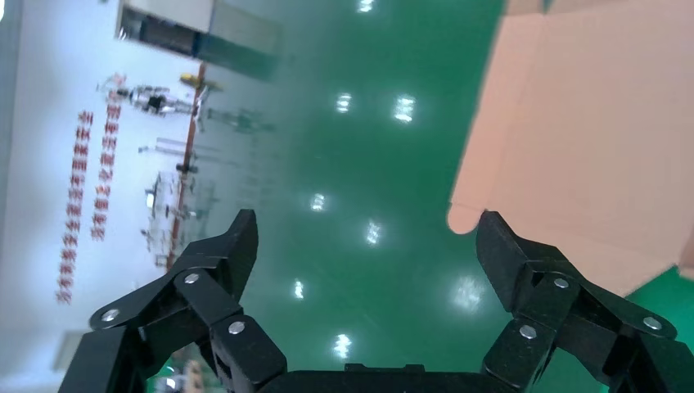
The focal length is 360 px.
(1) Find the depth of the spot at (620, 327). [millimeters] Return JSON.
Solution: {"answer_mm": 94}
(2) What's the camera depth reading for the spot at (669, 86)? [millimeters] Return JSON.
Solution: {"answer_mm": 269}
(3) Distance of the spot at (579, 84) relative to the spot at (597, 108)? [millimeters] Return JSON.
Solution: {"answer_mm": 29}
